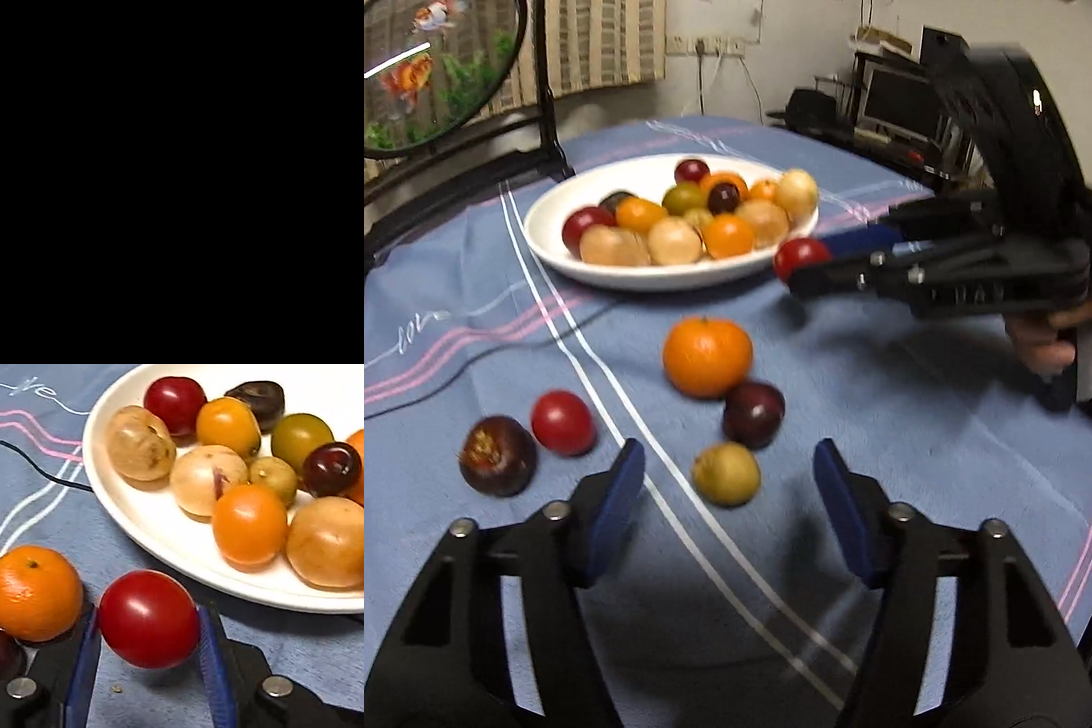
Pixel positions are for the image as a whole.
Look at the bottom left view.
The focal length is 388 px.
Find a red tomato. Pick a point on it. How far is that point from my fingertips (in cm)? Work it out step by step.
Where the fingertips would meet: at (154, 622), depth ≈ 12.9 cm
Red tomato: at (149, 618), depth ≈ 10.9 cm
Forward = object depth - fingertip depth = 10.9 - 12.9 = -2.0 cm
Right of the fingertips ≈ -0.2 cm
Down from the fingertips ≈ -0.7 cm
Straight-line distance = √(forward² + right² + down²) = √((-2.0)² + (-0.2)² + (-0.7)²) = 2.1 cm
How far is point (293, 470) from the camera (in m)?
0.194
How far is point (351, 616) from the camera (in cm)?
15.7
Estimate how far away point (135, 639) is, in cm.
10.9
